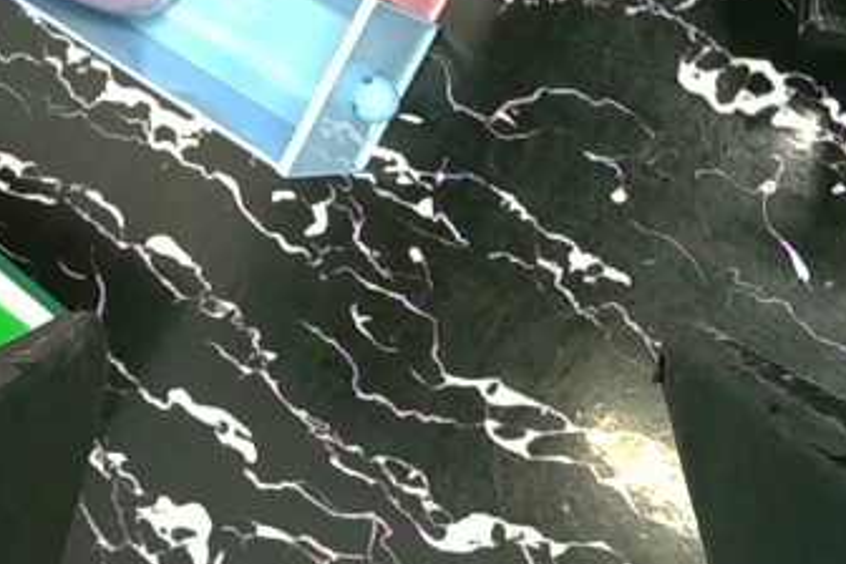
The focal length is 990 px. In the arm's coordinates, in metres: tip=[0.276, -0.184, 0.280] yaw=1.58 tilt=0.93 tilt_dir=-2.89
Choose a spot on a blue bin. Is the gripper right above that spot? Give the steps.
Blue bin: at (273, 49)
Spot straight below the gripper: (591, 277)
Error right in the image: about -0.143 m
Error up in the image: about 0.099 m
Image right, in the arm's axes = (cos(yaw), sin(yaw)) = (cos(1.58), sin(1.58)) = (-0.009, 1.000)
Image up, in the arm's axes = (-sin(yaw), cos(yaw)) = (-1.000, -0.009)
Move = error right * image right + error up * image up = -0.143 * (-0.009, 1.000) + 0.099 * (-1.000, -0.009) = (-0.098, -0.144) m
Goal = tip + move = (0.276, -0.184) + (-0.098, -0.144) = (0.178, -0.328) m
Distance to move = sqrt((-0.098)^2 + (-0.144)^2) = 0.174 m
Lined up (within 0.02 m)? 0.174 >= 0.02, so no
